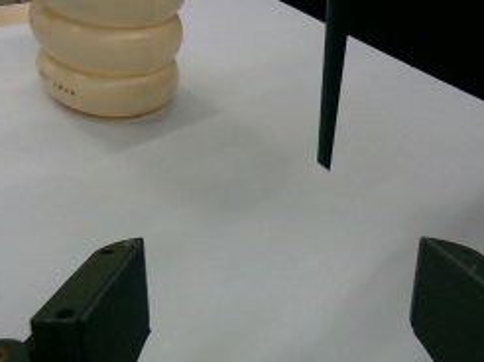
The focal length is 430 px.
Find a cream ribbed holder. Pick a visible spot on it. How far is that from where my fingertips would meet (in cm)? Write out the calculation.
Where the fingertips would meet: at (286, 260), depth ≈ 11.2 cm
Cream ribbed holder: at (111, 40), depth ≈ 26.4 cm
Ahead = object depth - fingertip depth = 26.4 - 11.2 = 15.2 cm
Right of the fingertips ≈ -9.4 cm
Down from the fingertips ≈ -12.8 cm
Distance = √(ahead² + right² + down²) = √(15.2² + (-9.4)² + (-12.8)²) = 22.0 cm
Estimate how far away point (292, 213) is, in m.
0.28
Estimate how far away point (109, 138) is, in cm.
29.3
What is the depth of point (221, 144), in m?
0.31
